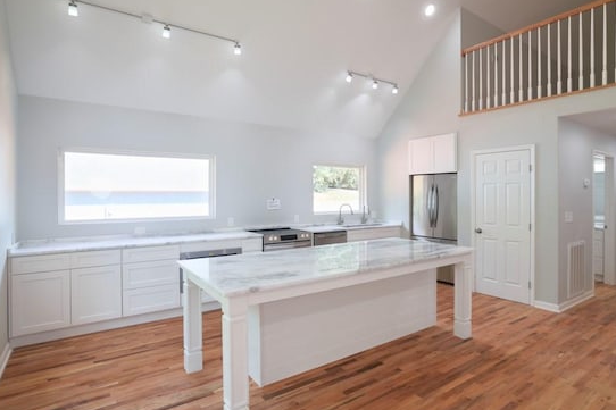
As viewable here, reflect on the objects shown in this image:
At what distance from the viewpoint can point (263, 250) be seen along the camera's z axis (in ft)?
15.0

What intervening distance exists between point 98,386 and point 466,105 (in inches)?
205

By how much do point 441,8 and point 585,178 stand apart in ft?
9.85

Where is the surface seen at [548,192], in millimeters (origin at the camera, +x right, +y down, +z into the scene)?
(2882, -153, 4062)

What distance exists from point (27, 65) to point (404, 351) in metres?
4.49

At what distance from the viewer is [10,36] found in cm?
319

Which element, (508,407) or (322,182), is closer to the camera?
(508,407)

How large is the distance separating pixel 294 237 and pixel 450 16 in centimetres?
389

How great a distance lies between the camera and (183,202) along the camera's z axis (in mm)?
4672

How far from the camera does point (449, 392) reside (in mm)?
2434

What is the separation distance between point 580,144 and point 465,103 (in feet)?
4.94

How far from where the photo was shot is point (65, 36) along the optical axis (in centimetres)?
335

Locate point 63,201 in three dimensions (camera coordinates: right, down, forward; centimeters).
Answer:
(-269, -4, 390)

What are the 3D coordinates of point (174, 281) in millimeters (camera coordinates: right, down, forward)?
(-1475, 839, 3927)

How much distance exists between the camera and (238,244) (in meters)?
4.32

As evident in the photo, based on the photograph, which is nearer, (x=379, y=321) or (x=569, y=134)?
(x=379, y=321)

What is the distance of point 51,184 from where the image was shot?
3830mm

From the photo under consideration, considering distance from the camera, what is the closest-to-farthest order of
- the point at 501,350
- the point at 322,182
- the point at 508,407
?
the point at 508,407 < the point at 501,350 < the point at 322,182

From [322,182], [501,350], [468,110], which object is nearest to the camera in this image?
[501,350]

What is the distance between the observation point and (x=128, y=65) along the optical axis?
12.4 feet

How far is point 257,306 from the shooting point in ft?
8.05

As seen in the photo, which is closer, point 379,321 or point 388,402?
point 388,402

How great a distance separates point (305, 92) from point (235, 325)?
3801 mm
